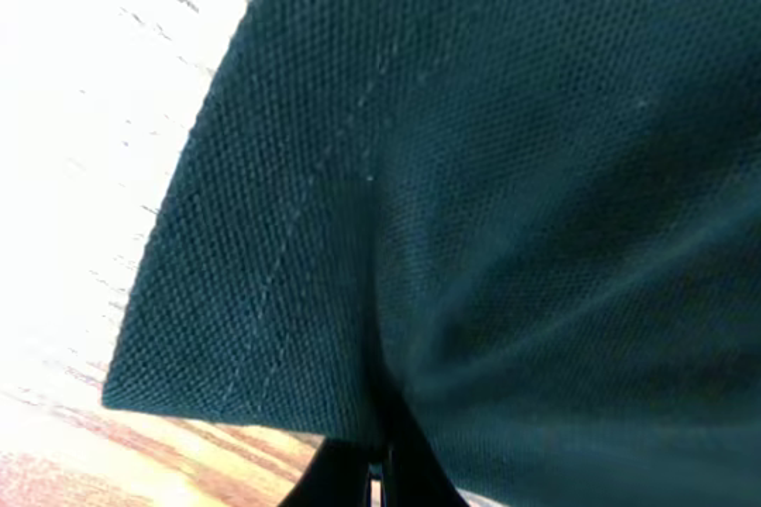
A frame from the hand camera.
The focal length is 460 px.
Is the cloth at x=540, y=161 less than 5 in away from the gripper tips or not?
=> Yes.
